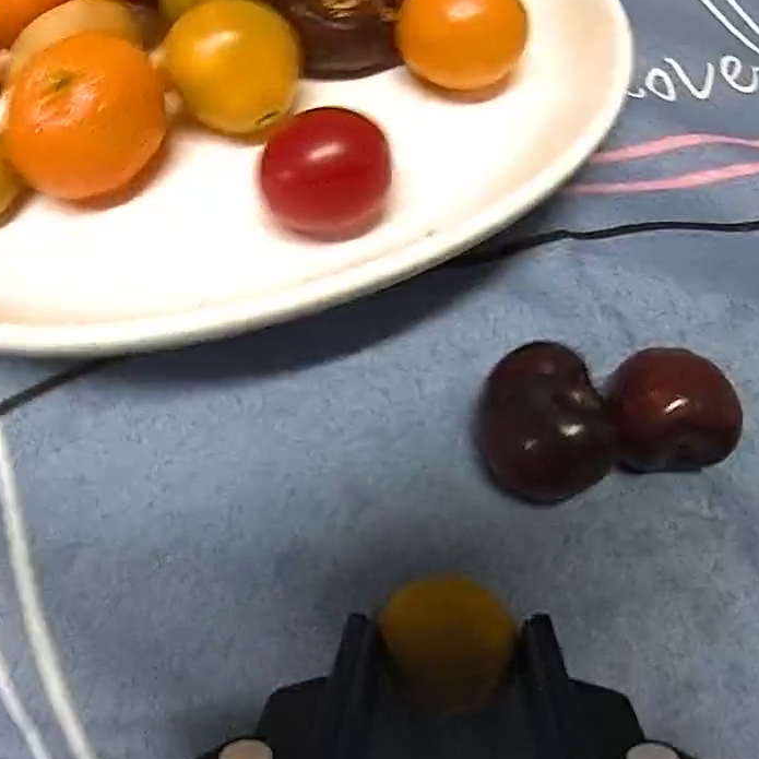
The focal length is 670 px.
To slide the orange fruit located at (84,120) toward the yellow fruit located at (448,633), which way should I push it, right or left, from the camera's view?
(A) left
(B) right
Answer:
(B) right
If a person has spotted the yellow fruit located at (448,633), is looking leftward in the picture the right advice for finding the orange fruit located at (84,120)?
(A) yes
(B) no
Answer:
(A) yes
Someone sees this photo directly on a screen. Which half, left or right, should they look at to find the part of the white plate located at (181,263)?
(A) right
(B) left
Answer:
(B) left
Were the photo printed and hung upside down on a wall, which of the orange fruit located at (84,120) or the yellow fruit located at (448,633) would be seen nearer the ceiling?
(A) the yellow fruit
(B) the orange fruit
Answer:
(A) the yellow fruit
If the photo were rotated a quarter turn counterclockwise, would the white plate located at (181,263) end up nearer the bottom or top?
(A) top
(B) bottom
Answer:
(B) bottom
